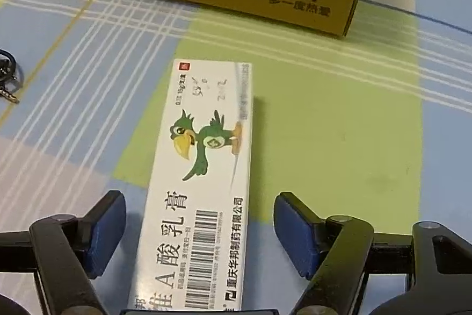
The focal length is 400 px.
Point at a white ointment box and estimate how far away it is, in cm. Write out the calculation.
Location: (211, 151)
Edge pixels: (149, 183), (249, 189)
Span in the image = sqrt((249 - 149)^2 + (189 - 183)^2) = 100 px
Real span: about 3.4 cm
Distance from the camera = focal length * real span / span in the image = 400 * 3.4 / 100 = 13.6 cm
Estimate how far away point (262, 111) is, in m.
0.208
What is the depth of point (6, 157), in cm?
19.3
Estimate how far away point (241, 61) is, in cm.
22.9
